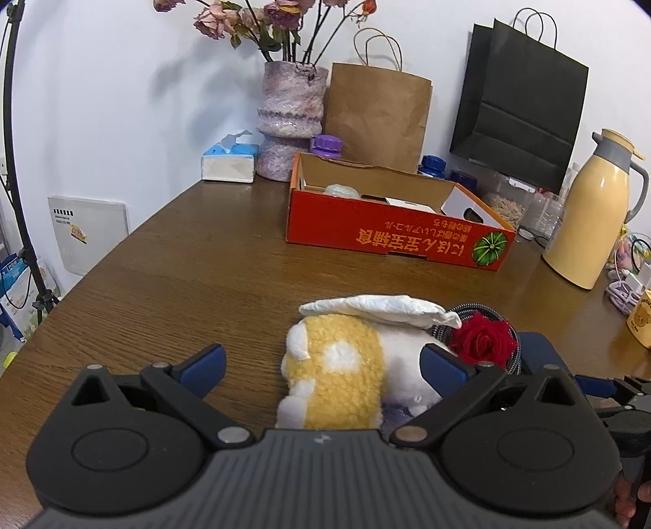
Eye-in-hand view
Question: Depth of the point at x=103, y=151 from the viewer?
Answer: 65.9 cm

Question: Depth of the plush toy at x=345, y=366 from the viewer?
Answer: 15.4 cm

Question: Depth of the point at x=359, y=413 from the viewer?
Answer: 13.7 cm

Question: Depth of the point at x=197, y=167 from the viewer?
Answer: 68.6 cm

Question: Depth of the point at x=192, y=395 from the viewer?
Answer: 7.4 cm

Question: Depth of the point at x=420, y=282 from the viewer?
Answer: 34.9 cm

